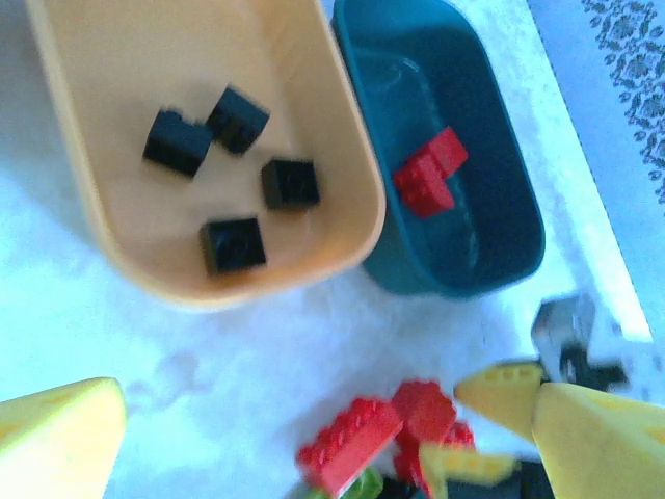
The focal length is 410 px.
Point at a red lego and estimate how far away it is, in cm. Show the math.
Pixel: (345, 447)
Edges: (331, 425), (369, 463)
Size in the image = √((369 − 331)² + (463 − 425)²) = 54 px
Real size ≈ 3.1 cm
Distance = focal length × real size / size in the image = 410 × 3.1 / 54 = 23.5 cm
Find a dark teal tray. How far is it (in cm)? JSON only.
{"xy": [419, 67], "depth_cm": 39.3}
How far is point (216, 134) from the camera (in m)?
0.259
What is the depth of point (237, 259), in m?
0.238
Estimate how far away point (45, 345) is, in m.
0.202
